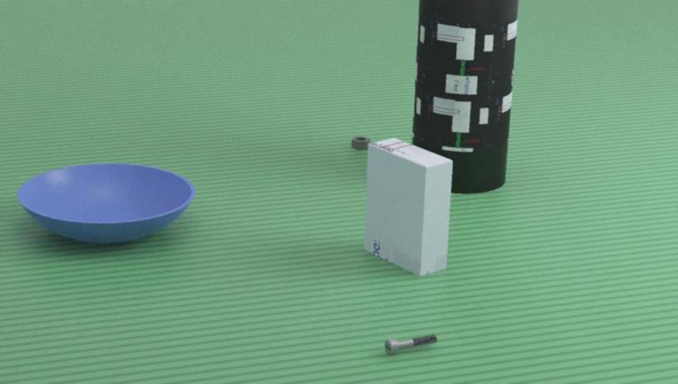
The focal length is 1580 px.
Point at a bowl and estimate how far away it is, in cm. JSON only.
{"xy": [105, 201], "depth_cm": 135.5}
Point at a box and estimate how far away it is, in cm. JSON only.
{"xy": [408, 206], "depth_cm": 123.3}
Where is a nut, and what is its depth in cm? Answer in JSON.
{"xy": [360, 142], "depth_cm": 152.9}
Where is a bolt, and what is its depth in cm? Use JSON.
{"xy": [396, 346], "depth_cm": 110.0}
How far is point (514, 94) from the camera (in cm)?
172.9
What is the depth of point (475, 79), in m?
1.387
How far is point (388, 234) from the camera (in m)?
1.259
